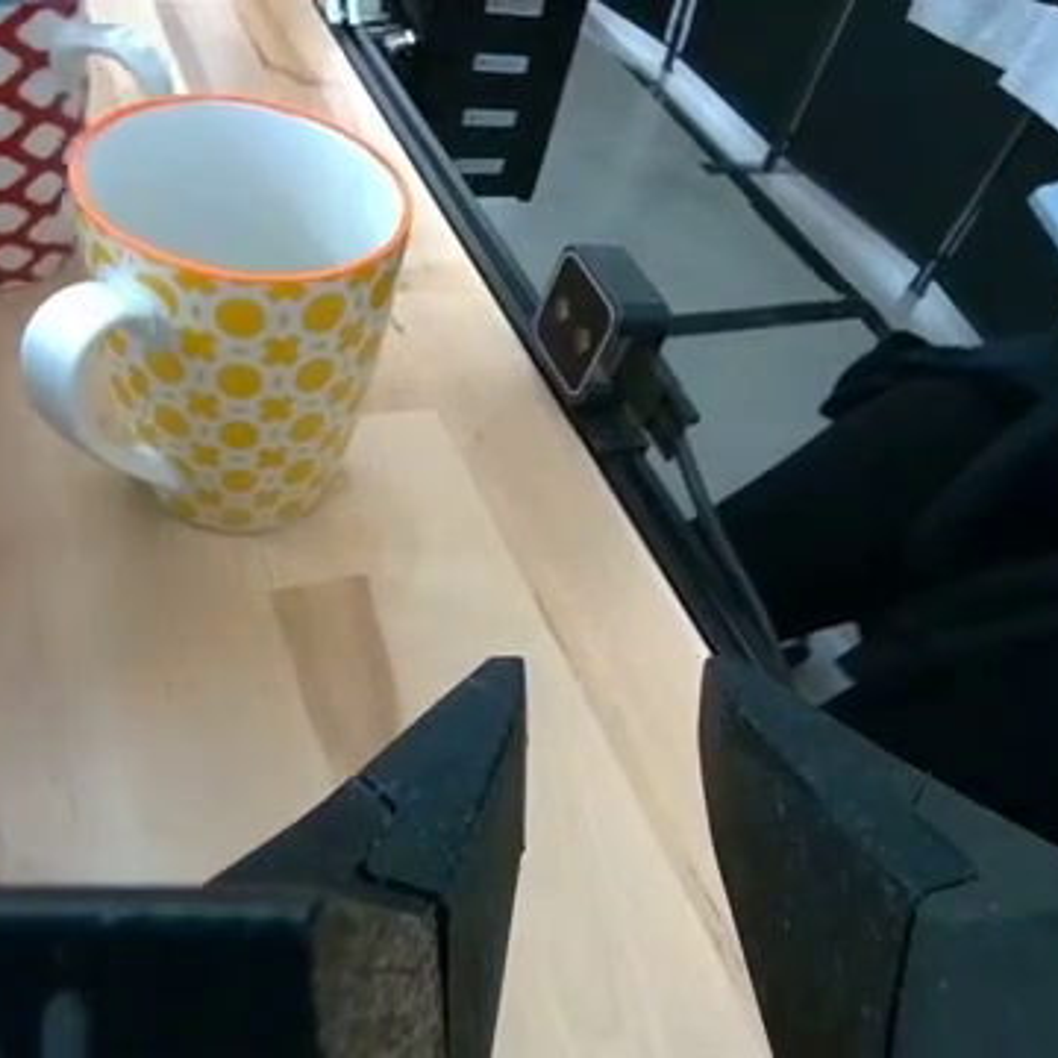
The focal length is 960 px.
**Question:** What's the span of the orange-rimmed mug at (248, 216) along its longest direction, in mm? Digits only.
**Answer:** 117

